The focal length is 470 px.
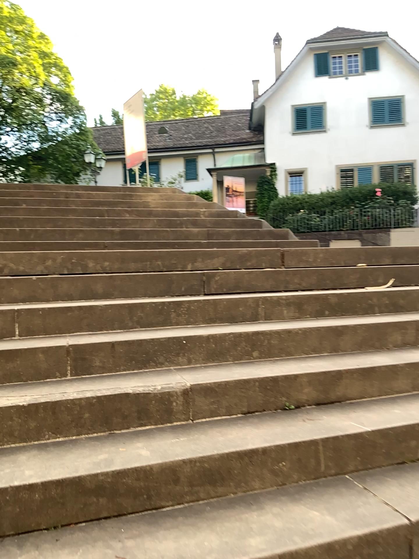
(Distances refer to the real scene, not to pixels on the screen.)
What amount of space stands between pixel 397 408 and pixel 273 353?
0.60 m

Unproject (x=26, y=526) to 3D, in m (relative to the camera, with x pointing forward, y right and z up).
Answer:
(1.35, -0.52, -0.73)

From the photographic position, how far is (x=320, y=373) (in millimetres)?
2023

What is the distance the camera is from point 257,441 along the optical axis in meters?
1.59

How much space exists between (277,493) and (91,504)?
0.59 meters

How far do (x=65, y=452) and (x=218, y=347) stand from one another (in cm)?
94

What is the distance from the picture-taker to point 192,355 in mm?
2236

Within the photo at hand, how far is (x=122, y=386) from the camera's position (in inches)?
73.4

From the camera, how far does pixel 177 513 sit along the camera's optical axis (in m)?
1.42

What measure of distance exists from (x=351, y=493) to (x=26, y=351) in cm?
148

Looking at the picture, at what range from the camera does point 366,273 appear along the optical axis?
3250 millimetres

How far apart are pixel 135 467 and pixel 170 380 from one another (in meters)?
0.51

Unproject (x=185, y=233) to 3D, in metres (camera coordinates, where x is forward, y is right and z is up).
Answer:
(4.69, -0.23, 0.40)

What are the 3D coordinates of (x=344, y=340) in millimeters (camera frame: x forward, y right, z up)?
(2344, 682, -337)

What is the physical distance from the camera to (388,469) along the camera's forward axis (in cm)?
169

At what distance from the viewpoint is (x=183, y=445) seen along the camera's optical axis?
5.14 ft

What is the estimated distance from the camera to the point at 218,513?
4.64 ft

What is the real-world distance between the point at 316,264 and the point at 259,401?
159 centimetres

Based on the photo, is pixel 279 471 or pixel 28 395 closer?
pixel 279 471
